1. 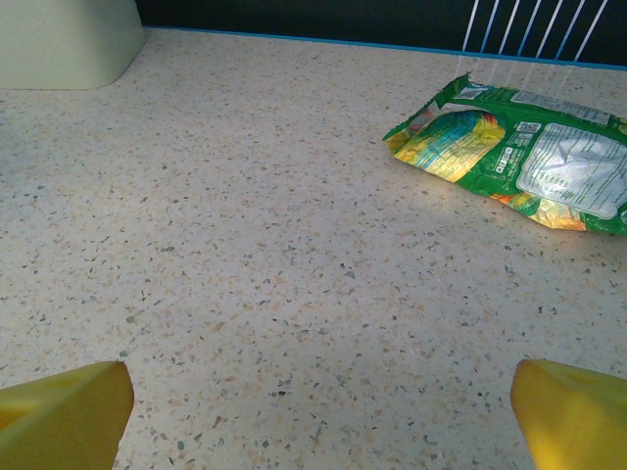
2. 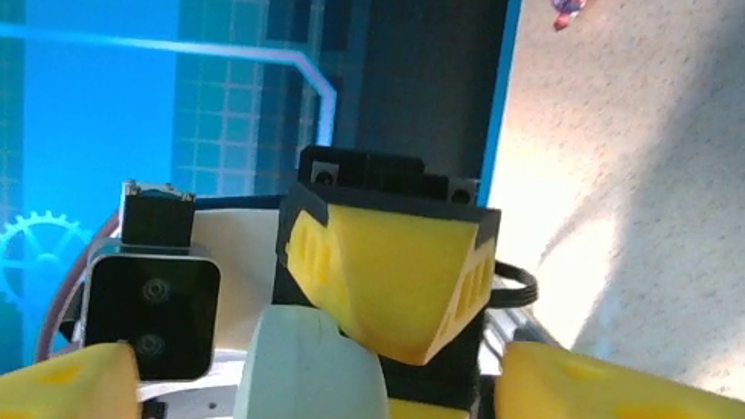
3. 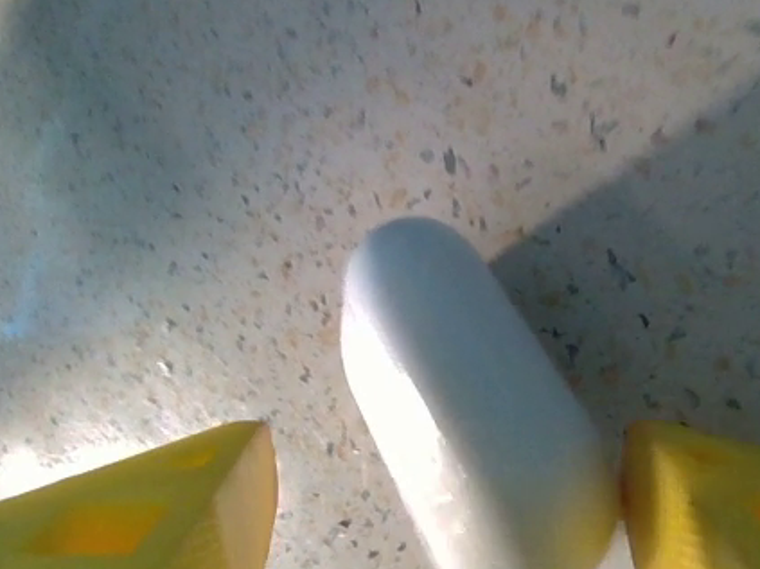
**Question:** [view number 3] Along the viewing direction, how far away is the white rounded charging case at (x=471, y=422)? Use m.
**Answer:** about 0.093 m

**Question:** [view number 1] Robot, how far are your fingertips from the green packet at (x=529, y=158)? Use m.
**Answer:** about 0.191 m

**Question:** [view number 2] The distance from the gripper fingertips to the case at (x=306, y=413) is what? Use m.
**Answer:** about 0.009 m

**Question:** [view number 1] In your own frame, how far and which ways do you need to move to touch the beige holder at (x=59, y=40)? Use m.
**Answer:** left: 0.202 m; up: 0.080 m; forward: 0.265 m

